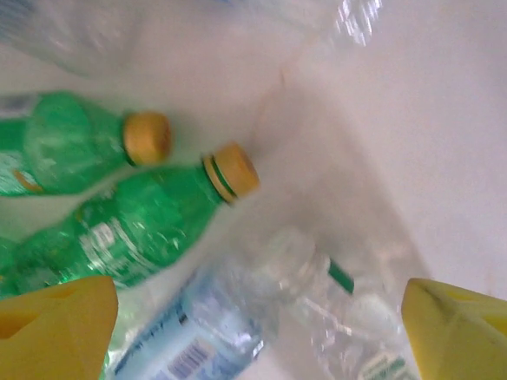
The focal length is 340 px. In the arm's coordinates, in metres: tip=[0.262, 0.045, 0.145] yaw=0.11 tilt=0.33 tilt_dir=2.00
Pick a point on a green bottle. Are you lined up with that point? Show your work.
Green bottle: pixel (49, 143)
Going straight down, the gripper lands at: (280, 193)
Error right in the image ~ -0.116 m
Error up in the image ~ 0.035 m
Image right, in the arm's axes = (cos(yaw), sin(yaw)) = (cos(0.11), sin(0.11)) = (0.994, 0.110)
Image up, in the arm's axes = (-sin(yaw), cos(yaw)) = (-0.110, 0.994)
Move = error right * image right + error up * image up = -0.116 * (0.994, 0.110) + 0.035 * (-0.110, 0.994) = (-0.119, 0.022) m
New position = tip + move = (0.262, 0.045) + (-0.119, 0.022) = (0.143, 0.067) m
Length of the move = sqrt((-0.119)**2 + 0.022**2) = 0.121 m
Lined up (within 0.02 m)? 0.121 >= 0.02, so no
